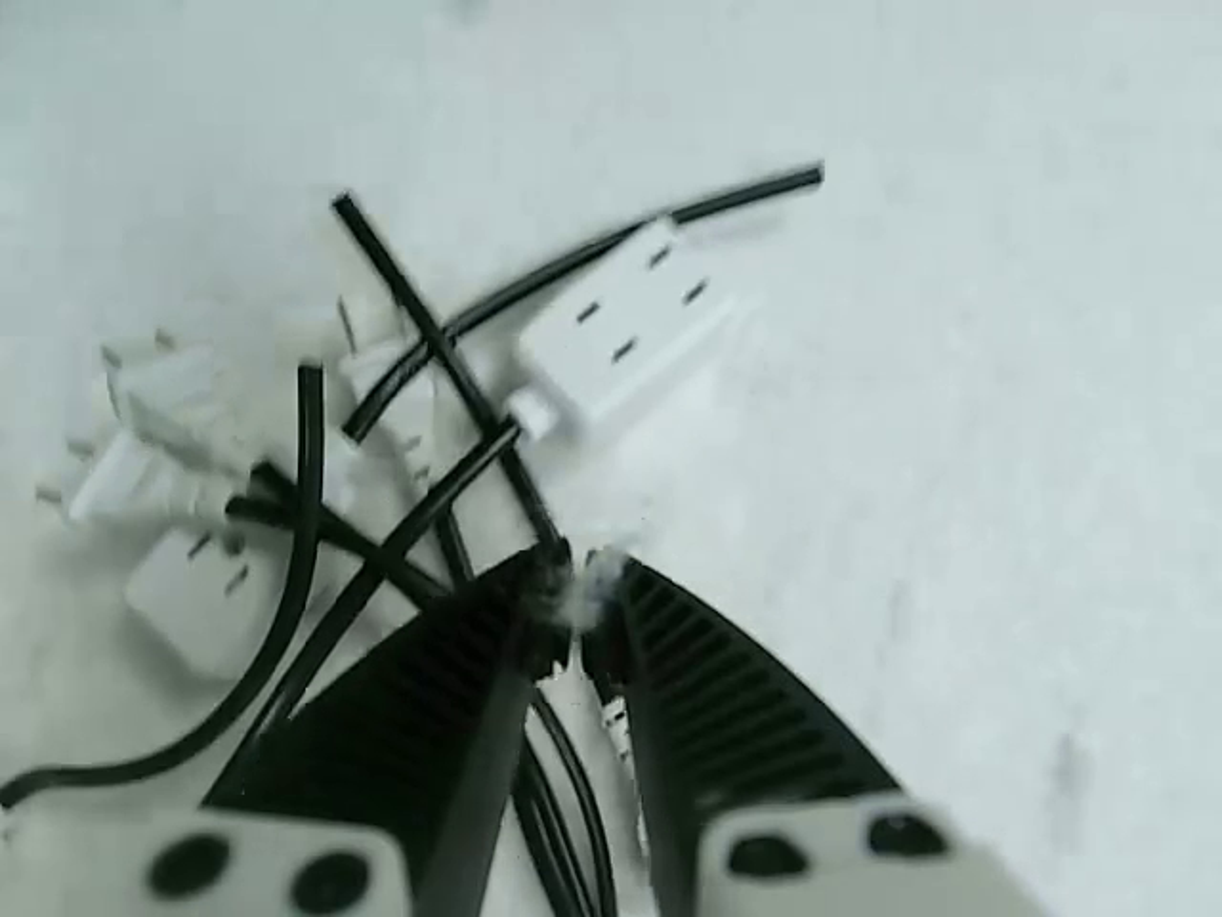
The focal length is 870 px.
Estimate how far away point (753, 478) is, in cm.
20.9
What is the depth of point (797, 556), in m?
0.203
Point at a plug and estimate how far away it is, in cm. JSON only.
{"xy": [604, 348], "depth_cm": 19.4}
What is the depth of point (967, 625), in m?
0.196
